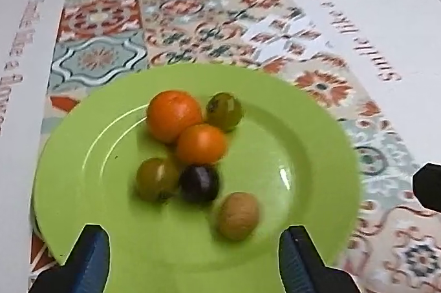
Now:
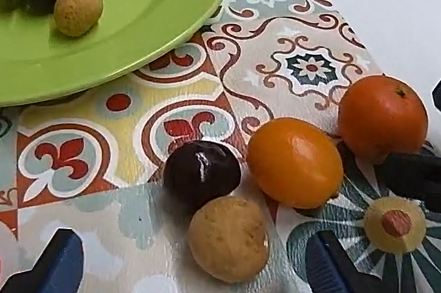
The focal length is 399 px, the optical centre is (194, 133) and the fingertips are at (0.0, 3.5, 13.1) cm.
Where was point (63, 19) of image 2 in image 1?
[233, 229]
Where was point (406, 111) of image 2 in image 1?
out of view
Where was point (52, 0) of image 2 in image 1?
[208, 199]
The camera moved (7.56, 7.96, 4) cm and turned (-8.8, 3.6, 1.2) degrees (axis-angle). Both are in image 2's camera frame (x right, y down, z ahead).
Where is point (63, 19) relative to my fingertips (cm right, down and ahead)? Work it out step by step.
Same point in image 1: (233, 229)
Lens distortion: too large to triangulate
Estimated depth ≈ 19.1 cm
Right of the camera ≈ -6.7 cm
Down from the camera ≈ -5.9 cm
From the fingertips = (right, down, depth) - fingertips = (-6.7, -5.9, 19.1) - (0.0, 3.5, 13.1) = (-6.7, -9.4, 6.0) cm
Between the fingers? no
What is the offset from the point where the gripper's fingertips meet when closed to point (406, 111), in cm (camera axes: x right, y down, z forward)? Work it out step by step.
Same point in image 1: out of view, so can't triangulate
Estimated depth ≈ 14.5 cm
Right of the camera ≈ 8.6 cm
Down from the camera ≈ -0.9 cm
From the fingertips = (right, down, depth) - fingertips = (8.6, -0.9, 14.5) - (0.0, 3.5, 13.1) = (8.6, -4.4, 1.4) cm
Between the fingers? no
